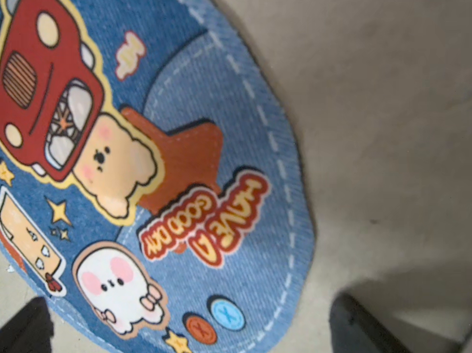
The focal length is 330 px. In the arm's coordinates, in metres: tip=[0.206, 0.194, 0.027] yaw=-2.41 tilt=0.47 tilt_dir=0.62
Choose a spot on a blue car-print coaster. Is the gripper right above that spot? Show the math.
Blue car-print coaster: at (115, 126)
Spot straight below the gripper: (220, 270)
Offset right in the image ≈ -0.039 m
Offset up in the image ≈ 0.043 m
Image right, in the arm's axes = (cos(yaw), sin(yaw)) = (cos(-2.41), sin(-2.41)) = (-0.744, -0.668)
Image up, in the arm's axes = (-sin(yaw), cos(yaw)) = (0.668, -0.744)
Move = offset right × image right + offset up × image up = -0.039 × (-0.744, -0.668) + 0.043 × (0.668, -0.744) = (0.058, -0.006) m
Goal = tip + move = (0.206, 0.194) + (0.058, -0.006) = (0.264, 0.188) m
Length of the move = √(0.058² + (-0.006)²) = 0.058 m
Lined up (within 0.02 m)? 0.058 ≥ 0.02, so no
